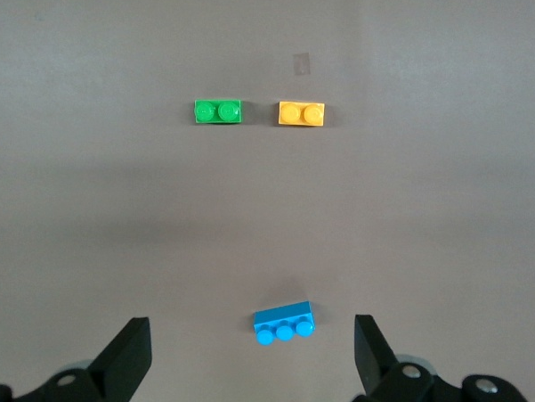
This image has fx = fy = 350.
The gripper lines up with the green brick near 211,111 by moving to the left.
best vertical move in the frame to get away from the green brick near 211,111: down
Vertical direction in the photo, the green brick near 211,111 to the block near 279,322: down.
